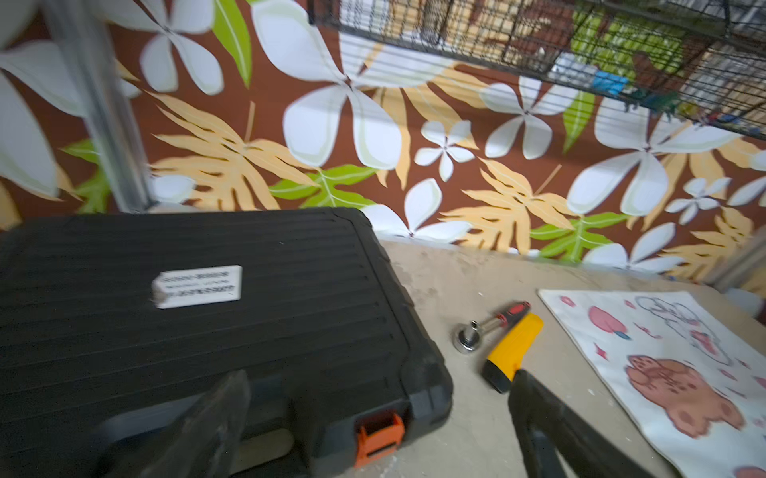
Q1. To push the white label at [196, 286] aside, should the gripper travel along the left or right part of the frame?
A1. left

Q2. For a grab at the centre of this view, which way should the robot correct to get the white label at [196, 286], right or left?
A2. left

